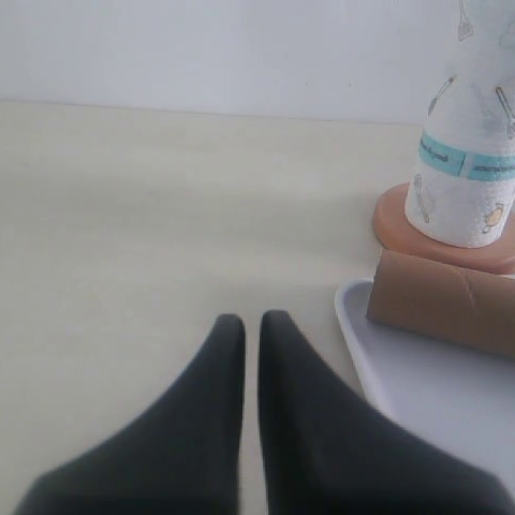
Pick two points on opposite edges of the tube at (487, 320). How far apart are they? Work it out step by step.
Real size ~ 4.9 cm
Edge pixels: (480, 349), (498, 276)
Apparent size = sqrt((498 - 480)**2 + (349 - 276)**2) = 75 px
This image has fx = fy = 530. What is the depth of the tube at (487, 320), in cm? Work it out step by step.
Distance from the camera = focal length * real size / apparent size = 530 * 4.9 / 75 = 34.6 cm
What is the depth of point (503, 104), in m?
0.345
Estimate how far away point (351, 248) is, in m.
0.453
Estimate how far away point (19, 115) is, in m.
0.641
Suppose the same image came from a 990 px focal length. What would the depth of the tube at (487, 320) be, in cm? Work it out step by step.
Distance from the camera = focal length * real size / apparent size = 990 * 4.9 / 75 = 64.7 cm
